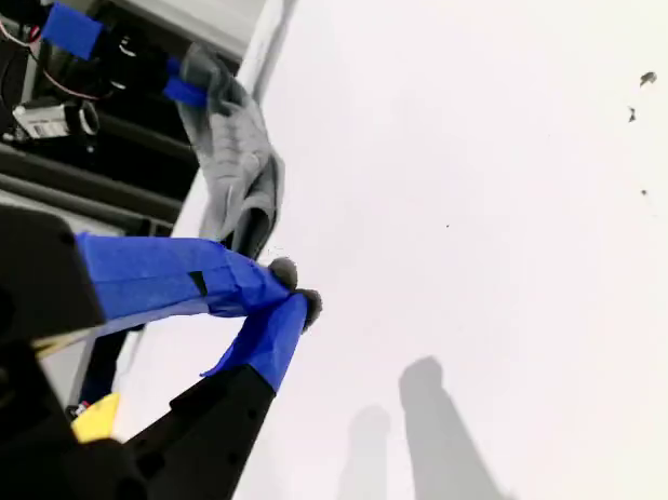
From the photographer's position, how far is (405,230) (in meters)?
0.19

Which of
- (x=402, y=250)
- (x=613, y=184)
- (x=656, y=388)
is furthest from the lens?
(x=402, y=250)

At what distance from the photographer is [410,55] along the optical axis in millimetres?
228

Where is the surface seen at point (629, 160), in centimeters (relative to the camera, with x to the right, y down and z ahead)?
(6.8, -2.1, 11.2)

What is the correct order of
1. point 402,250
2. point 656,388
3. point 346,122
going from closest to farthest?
point 656,388, point 402,250, point 346,122

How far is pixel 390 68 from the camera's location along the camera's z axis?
24.2 centimetres

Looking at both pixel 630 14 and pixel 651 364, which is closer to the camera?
pixel 651 364

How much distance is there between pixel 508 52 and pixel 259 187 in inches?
9.21

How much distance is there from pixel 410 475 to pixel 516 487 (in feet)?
0.13

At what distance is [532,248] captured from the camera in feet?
0.43

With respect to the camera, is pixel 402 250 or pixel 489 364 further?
pixel 402 250

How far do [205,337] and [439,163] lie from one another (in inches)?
11.09

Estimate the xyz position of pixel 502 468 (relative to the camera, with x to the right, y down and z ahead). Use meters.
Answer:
(0.041, 0.053, 0.119)

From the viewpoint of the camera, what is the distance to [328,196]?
26.5 centimetres

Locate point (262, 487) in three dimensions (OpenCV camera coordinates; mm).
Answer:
(-34, 112, 233)

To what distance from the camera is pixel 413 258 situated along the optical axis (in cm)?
17.7

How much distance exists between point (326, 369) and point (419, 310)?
6.3cm

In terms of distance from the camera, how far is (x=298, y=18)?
0.45 meters

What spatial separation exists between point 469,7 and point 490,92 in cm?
5.1

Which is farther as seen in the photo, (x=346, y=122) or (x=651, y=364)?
(x=346, y=122)

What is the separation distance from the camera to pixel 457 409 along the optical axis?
137mm

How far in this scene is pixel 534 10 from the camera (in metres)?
0.16

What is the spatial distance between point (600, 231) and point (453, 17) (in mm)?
128
